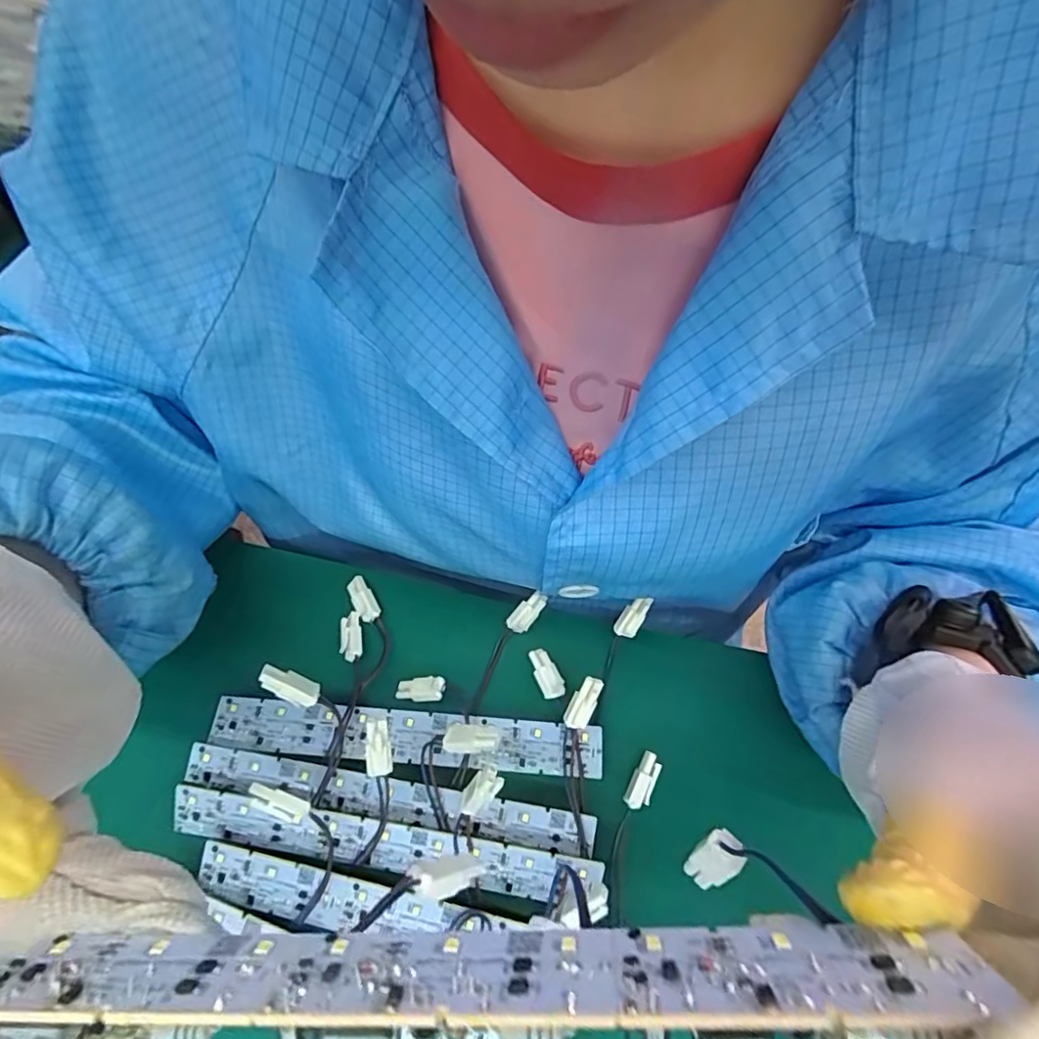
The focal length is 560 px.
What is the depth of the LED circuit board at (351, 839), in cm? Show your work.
Edge pixels: (174, 803), (602, 882)
Real size ≈ 19.2 cm
Size in pixels = sqrt((602 - 174)^2 + (882 - 803)^2) = 435 px
Depth = focal length * real size / size in pixels = 560 * 19.2 / 435 = 24.7 cm
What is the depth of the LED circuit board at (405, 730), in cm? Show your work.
Edge pixels: (212, 723), (603, 755)
Real size ≈ 19.5 cm
Size in pixels = sqrt((603 - 212)^2 + (755 - 723)^2) = 392 px
Depth = focal length * real size / size in pixels = 560 * 19.5 / 392 = 27.9 cm
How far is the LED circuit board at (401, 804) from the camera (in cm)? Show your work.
Edge pixels: (188, 762), (595, 838)
Real size ≈ 19.2 cm
Size in pixels = sqrt((595 - 188)^2 + (838 - 762)^2) = 414 px
Depth = focal length * real size / size in pixels = 560 * 19.2 / 414 = 26.0 cm
